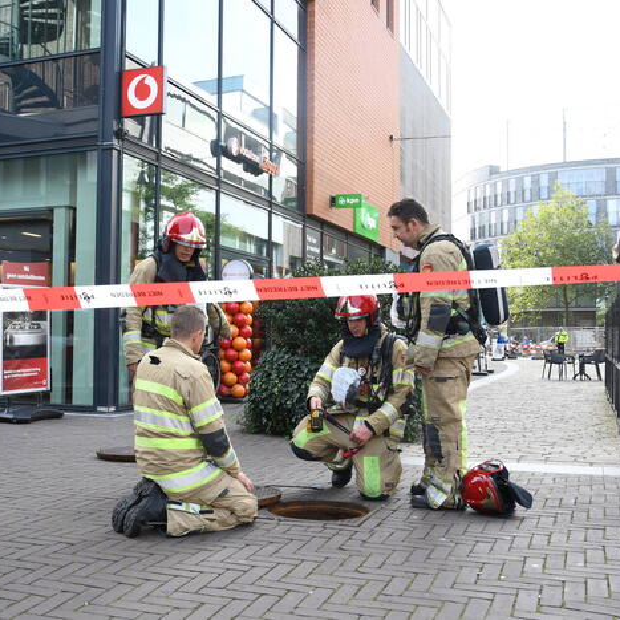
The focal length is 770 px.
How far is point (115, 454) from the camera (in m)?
7.115
